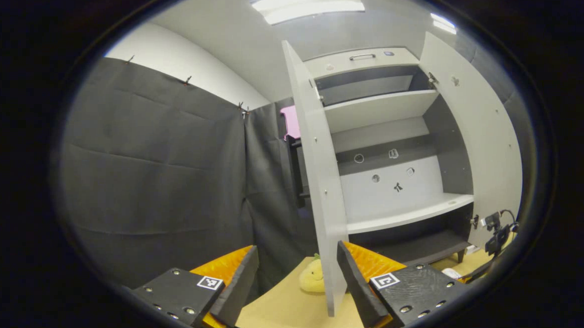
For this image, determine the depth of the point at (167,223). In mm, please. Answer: Around 648 mm
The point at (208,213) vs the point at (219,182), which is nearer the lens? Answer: The point at (208,213)
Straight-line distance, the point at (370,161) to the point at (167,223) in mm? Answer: Around 1141 mm
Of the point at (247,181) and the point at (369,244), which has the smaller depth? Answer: The point at (369,244)
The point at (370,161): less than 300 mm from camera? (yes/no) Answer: No
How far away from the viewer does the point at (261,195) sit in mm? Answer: Around 1015 mm
